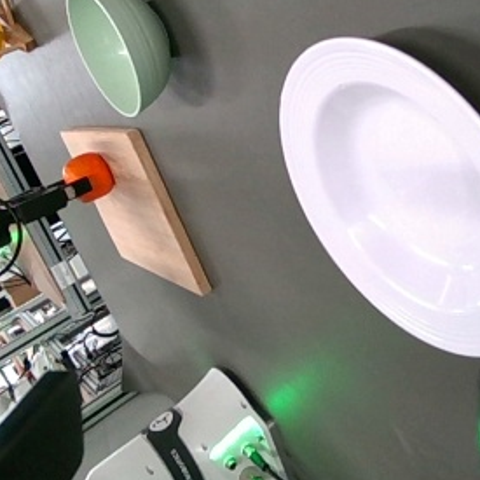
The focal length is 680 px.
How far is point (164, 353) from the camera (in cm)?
128.5
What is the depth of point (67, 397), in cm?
14.3
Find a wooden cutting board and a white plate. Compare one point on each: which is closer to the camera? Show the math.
Wooden cutting board: pixel (140, 217), depth ≈ 94.5 cm
White plate: pixel (412, 194), depth ≈ 44.3 cm
Depths: 44.3 < 94.5
Closer to the camera: white plate
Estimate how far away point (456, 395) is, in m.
0.529
